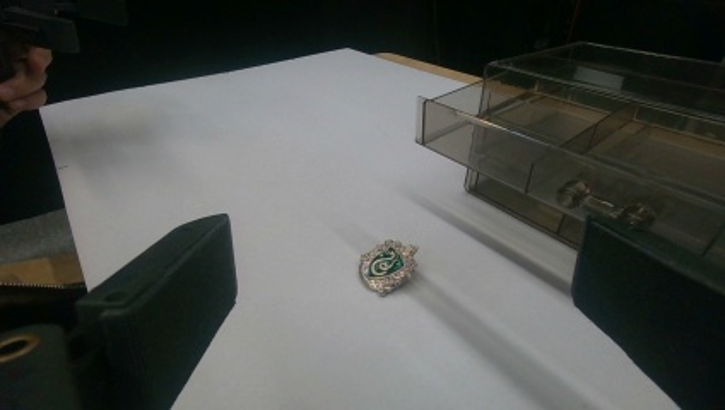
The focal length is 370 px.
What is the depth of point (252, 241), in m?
0.26
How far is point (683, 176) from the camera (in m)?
0.20
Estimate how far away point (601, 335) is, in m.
0.20
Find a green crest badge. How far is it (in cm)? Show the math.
Pixel: (385, 262)
Opposite edges: (363, 281), (416, 249)
Size in the image = √((416 - 363)² + (281 - 249)²) = 62 px
True size ≈ 3.8 cm
Distance from the camera = focal length · true size / size in the image = 370 · 3.8 / 62 = 22.7 cm
